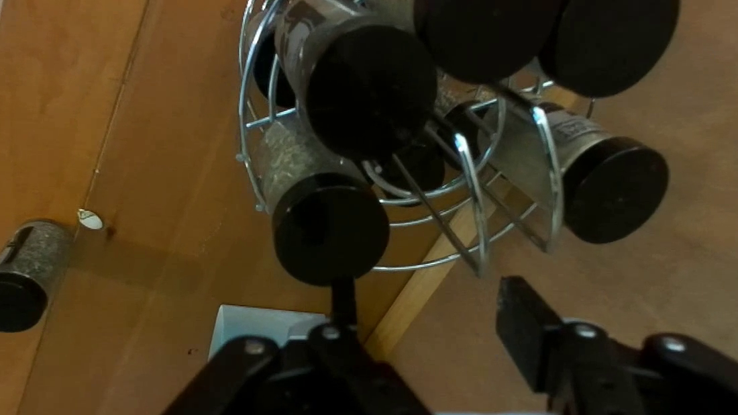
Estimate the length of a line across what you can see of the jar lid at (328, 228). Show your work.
Physical size: about 4.0 cm
Opposite edges: (274, 243), (385, 213)
Apparent size = sqrt((385 - 274)^2 + (243 - 213)^2) = 115 px
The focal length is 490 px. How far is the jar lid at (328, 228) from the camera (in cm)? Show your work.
Depth = focal length * physical size / apparent size = 490 * 4.0 / 115 = 17.0 cm
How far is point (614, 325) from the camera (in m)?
0.296
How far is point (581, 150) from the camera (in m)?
0.185
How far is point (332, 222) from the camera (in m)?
0.167
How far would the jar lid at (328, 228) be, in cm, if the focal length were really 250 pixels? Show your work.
Depth = focal length * physical size / apparent size = 250 * 4.0 / 115 = 8.7 cm
